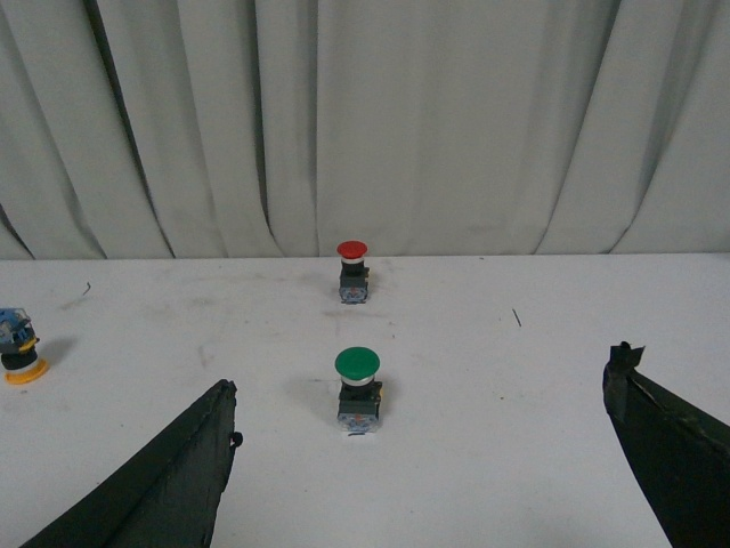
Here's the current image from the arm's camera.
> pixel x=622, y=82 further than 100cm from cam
nope
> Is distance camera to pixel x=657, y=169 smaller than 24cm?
nope
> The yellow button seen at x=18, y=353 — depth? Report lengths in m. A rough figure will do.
Maybe 0.47m.
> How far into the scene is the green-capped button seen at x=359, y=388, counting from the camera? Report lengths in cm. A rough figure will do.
The camera is 39cm from the green-capped button seen at x=359, y=388.
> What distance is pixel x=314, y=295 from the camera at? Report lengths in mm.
Somewhere near 624mm.
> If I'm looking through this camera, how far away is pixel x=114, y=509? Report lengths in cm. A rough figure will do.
About 7cm from the camera.
